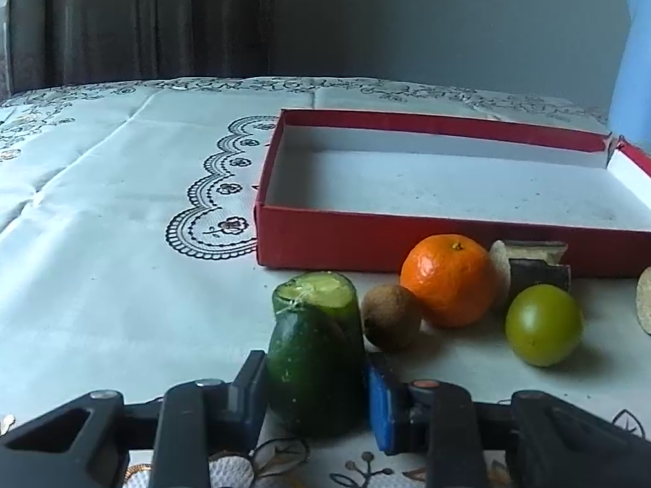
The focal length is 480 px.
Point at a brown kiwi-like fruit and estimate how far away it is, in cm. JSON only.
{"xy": [391, 315], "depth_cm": 18.4}
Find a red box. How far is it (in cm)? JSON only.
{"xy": [352, 187], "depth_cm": 32.6}
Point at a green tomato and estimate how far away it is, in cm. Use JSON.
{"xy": [542, 320], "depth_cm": 17.3}
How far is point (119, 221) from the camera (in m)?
0.277
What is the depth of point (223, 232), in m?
0.273
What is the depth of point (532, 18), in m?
1.044
